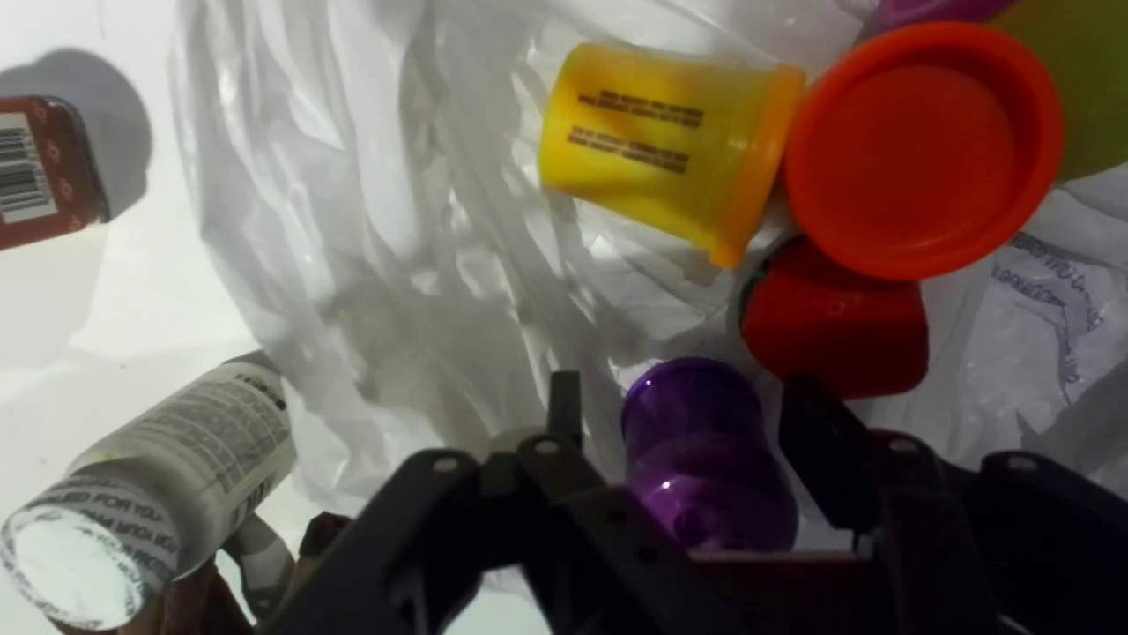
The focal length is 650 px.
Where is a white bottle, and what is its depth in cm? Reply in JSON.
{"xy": [170, 481], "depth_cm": 17.6}
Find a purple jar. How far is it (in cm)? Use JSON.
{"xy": [691, 444], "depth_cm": 14.9}
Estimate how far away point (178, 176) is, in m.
0.214
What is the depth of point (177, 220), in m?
0.220
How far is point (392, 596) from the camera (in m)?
0.087
